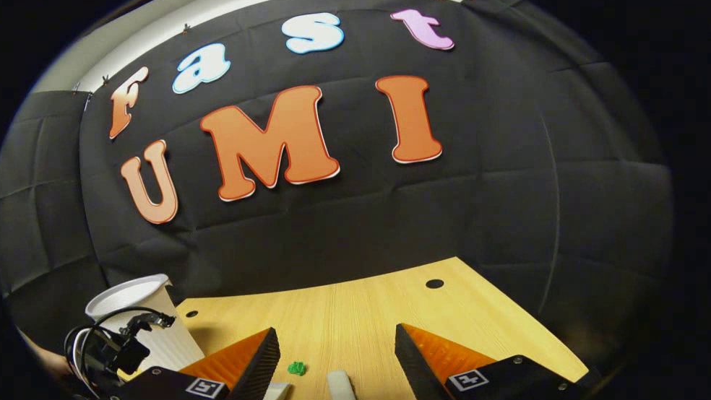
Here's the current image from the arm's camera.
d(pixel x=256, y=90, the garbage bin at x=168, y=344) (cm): 71.3
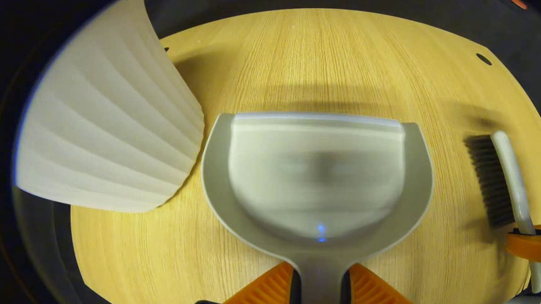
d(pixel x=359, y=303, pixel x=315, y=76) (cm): 23.8
